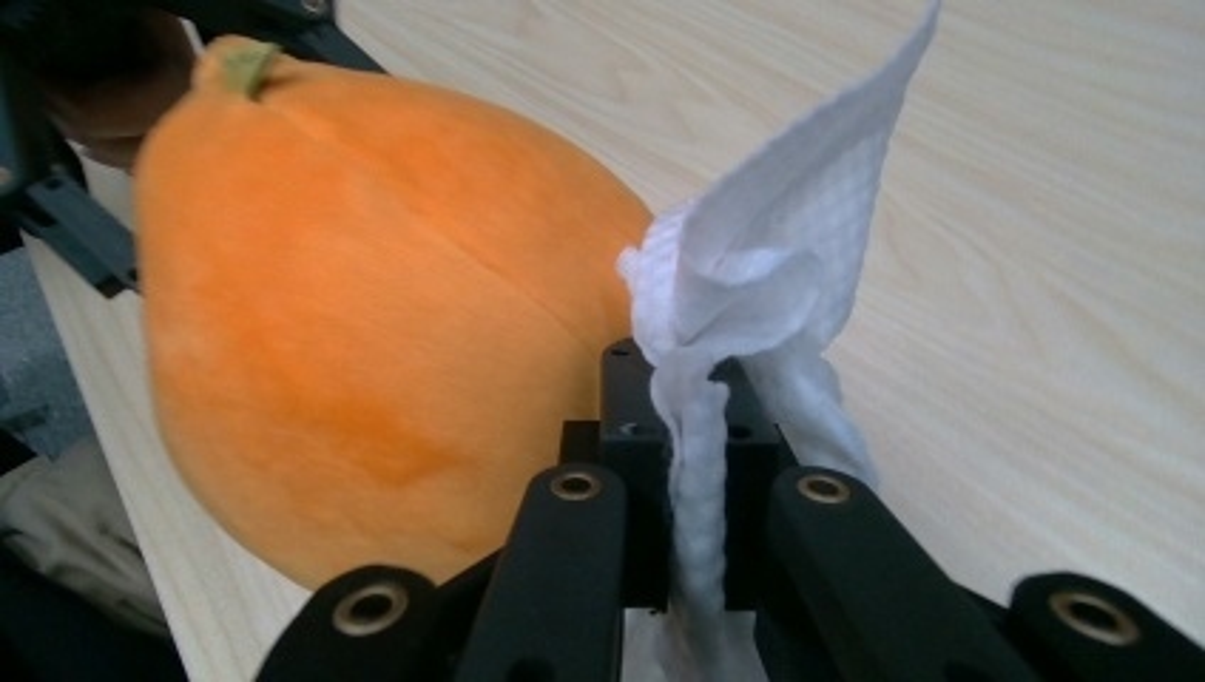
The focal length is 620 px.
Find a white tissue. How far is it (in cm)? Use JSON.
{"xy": [743, 271], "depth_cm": 9.3}
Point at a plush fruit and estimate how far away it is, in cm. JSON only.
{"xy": [382, 234], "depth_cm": 10.3}
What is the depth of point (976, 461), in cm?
16.4
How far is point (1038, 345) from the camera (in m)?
0.179
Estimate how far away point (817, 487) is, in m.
0.072
